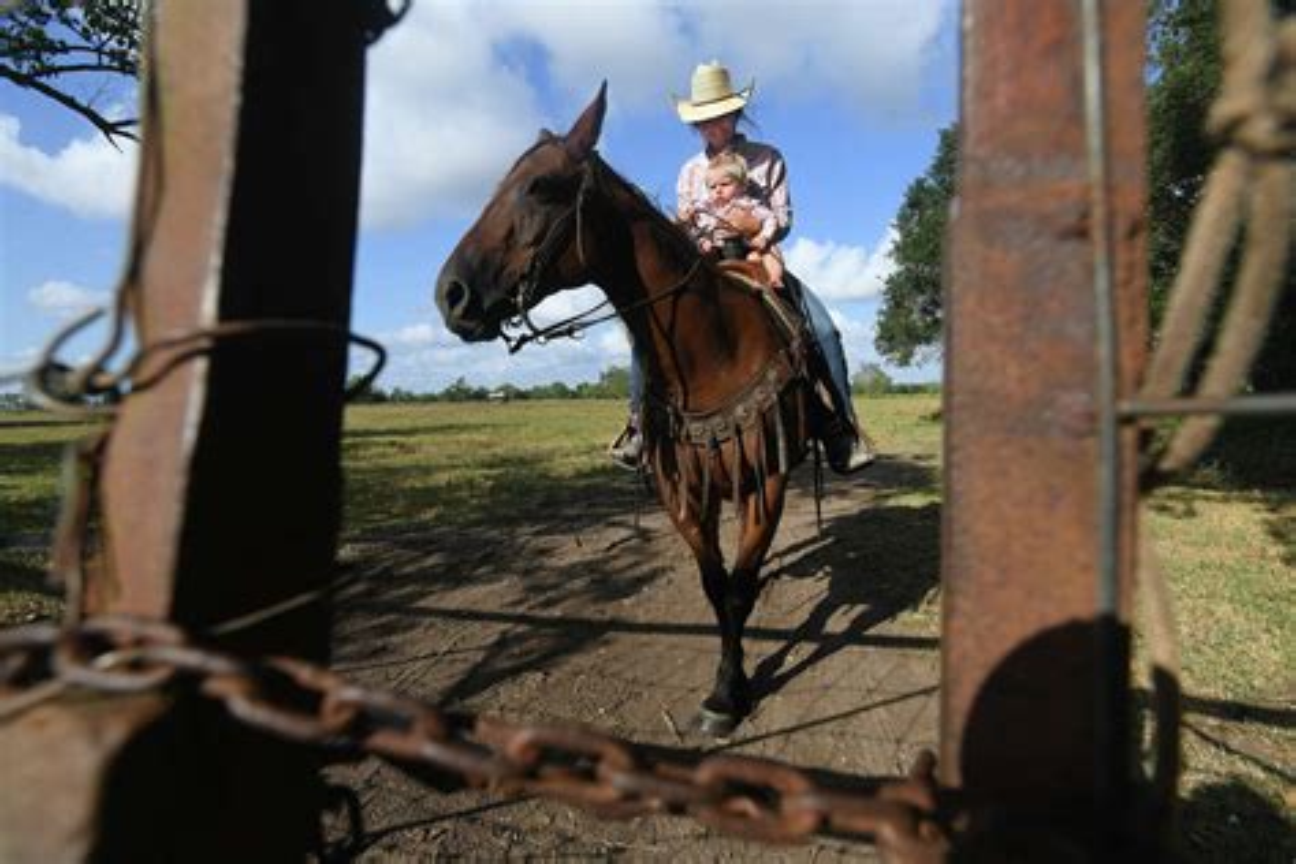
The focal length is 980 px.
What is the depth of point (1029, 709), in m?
1.124
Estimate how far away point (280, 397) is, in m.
1.185
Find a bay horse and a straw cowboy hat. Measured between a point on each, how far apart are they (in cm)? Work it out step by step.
Bay horse: at (679, 345), depth ~ 300.9 cm
Straw cowboy hat: at (712, 94), depth ~ 390.6 cm
Offset across the image ~ 109.6 cm
Depth offset = 390.6 - 300.9 = 89.7 cm
Total distance = sqrt(offset across the image**2 + depth offset**2) = sqrt(109.6**2 + 89.7**2) = 141.6 cm
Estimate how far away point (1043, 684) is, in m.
1.118
